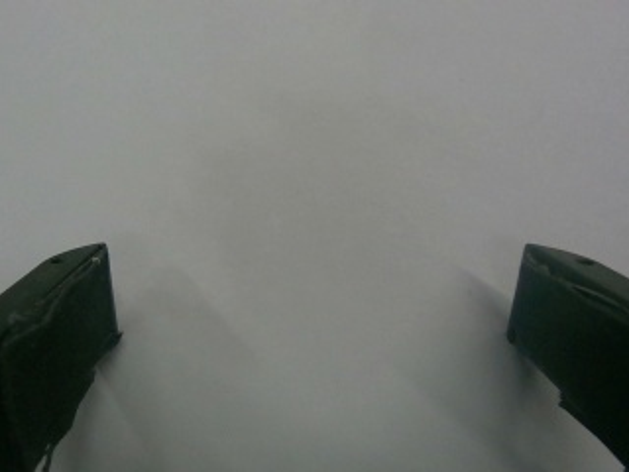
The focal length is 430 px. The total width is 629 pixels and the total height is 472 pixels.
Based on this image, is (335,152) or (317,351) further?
(335,152)

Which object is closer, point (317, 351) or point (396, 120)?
point (317, 351)

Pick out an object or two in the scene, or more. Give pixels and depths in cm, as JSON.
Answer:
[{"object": "bare grey mat", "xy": [282, 148], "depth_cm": 13.4}]

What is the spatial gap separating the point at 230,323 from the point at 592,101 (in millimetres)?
136

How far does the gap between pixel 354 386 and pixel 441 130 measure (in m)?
0.083

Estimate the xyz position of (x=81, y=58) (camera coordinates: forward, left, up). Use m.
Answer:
(0.143, 0.082, 0.063)

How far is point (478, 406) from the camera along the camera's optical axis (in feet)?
0.362

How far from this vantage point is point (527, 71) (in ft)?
0.497

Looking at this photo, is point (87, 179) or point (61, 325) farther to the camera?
point (87, 179)

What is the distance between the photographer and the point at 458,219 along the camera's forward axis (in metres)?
0.130

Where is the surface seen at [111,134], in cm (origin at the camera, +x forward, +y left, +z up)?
(13.1, 6.5, 3.3)

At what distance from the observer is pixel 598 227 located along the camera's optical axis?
13.1 centimetres

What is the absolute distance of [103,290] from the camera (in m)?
0.084

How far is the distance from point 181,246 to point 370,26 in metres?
0.101

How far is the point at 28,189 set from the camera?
0.394 feet

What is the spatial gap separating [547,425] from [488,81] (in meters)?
0.106

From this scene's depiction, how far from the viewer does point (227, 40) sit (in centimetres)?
15.0

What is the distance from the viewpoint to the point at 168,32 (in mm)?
150
